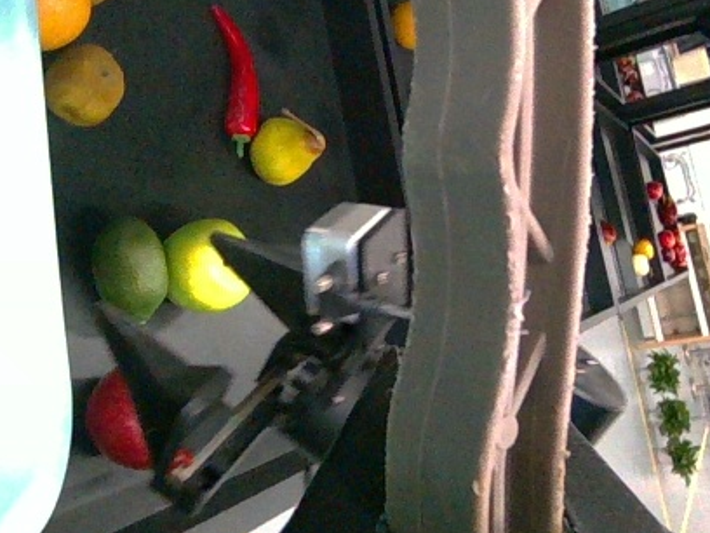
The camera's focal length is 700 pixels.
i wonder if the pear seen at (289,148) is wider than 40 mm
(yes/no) Yes.
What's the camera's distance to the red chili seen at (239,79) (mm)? 725 mm.
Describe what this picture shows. A robot gripper is held over a dark surface with colourful fruit and a chili, with shelves and plants in the background.
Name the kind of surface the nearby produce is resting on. A dark, flat surface
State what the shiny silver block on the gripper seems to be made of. Metal
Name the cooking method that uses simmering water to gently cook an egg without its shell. Poaching
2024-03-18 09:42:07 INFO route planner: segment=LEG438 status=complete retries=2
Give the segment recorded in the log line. The segment recorded is LEG438.
